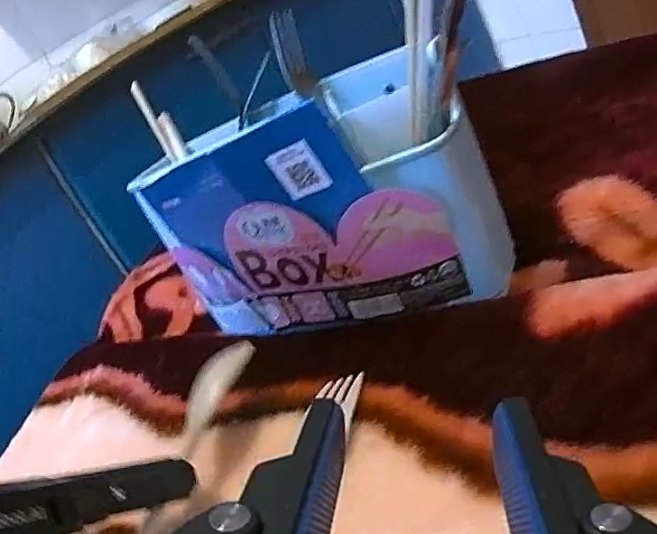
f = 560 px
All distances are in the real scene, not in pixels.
Q1. Distance, the spot at pixel (185, 4) to the spot at pixel (486, 77)? Reply in plain English.
A1. A straight line from the spot at pixel (185, 4) to the spot at pixel (486, 77) would be 888 mm long.

Q2. Tell which is farther away: the spot at pixel (486, 77) or the spot at pixel (291, 212). Reply in plain English.
A2. Between the spot at pixel (291, 212) and the spot at pixel (486, 77), the one that lies farther from the camera is the spot at pixel (486, 77).

Q3. Is the spot at pixel (185, 4) less than 500 mm away from where the picture was taken? Write 1 for yes and 0 for no.
A3. 0

Q4. How far back from the lens is the spot at pixel (642, 188)? Reply in plain English.
A4. Measured from the camera, the spot at pixel (642, 188) is 253 mm away.

Q5. Which is further into the scene, the spot at pixel (78, 371) or the spot at pixel (291, 129)? Reply in plain English.
A5. Looking at the spot at pixel (78, 371) and the spot at pixel (291, 129), the one further back is the spot at pixel (78, 371).

Q6. From where this photo was taken, how far away is the spot at pixel (263, 43)? Reply in plain English.
A6. From the lens, the spot at pixel (263, 43) is about 996 mm away.

Q7. How far are the spot at pixel (291, 129) and the spot at pixel (78, 371) from each other? Reply in plain English.
A7. A straight line from the spot at pixel (291, 129) to the spot at pixel (78, 371) would be 310 mm long.

